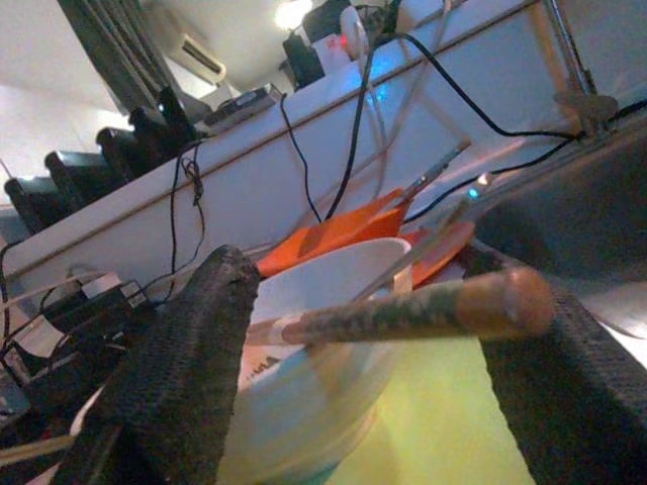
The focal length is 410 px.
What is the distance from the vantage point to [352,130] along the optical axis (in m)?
0.57

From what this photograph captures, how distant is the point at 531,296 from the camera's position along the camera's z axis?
61mm

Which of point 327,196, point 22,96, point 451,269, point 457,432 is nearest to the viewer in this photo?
point 457,432

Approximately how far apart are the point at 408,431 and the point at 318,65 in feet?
1.87

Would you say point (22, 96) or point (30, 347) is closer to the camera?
point (30, 347)

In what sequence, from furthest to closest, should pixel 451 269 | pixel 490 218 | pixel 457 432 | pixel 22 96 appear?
pixel 22 96, pixel 490 218, pixel 451 269, pixel 457 432

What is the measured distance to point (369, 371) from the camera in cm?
14.3

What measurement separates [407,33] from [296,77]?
182 millimetres

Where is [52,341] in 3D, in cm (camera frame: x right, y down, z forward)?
(-35.1, 12.7, 52.0)

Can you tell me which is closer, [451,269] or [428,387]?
[428,387]

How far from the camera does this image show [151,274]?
24.91 inches

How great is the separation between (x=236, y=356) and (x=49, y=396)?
1.230 ft

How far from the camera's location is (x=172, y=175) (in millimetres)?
590

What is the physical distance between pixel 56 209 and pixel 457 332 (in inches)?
30.73

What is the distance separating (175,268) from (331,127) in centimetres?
31.6

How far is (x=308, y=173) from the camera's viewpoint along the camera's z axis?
22.86 inches

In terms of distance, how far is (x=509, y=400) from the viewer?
81mm

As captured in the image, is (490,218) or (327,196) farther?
(327,196)

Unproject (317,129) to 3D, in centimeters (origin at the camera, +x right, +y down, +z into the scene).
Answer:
(-1.1, -15.6, 56.8)

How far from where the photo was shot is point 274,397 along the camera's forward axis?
4.91 inches

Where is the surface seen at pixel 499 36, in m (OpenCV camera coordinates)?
(0.232, -0.273, 0.538)

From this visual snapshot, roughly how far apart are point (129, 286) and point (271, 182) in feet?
0.84

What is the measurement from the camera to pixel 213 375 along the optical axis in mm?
73
